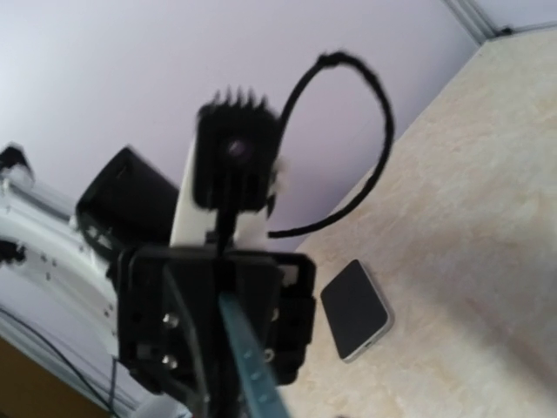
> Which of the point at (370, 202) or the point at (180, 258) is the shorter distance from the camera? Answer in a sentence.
Looking at the point at (370, 202) and the point at (180, 258), the camera sits closer to the point at (180, 258).
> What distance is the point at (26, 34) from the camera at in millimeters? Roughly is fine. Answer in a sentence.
The estimated depth of the point at (26, 34) from the camera is 658 mm.
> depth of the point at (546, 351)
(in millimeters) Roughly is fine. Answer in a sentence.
As far as I can tell, the point at (546, 351) is 275 mm from the camera.
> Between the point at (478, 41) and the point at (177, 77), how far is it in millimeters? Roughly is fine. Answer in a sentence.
The vector from the point at (177, 77) to the point at (478, 41) has a length of 566 mm.
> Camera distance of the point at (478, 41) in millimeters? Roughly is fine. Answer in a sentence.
From where the picture was taken, the point at (478, 41) is about 775 mm away.
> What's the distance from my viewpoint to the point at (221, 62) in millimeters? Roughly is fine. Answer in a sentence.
The distance between the lens and the point at (221, 62) is 726 mm.
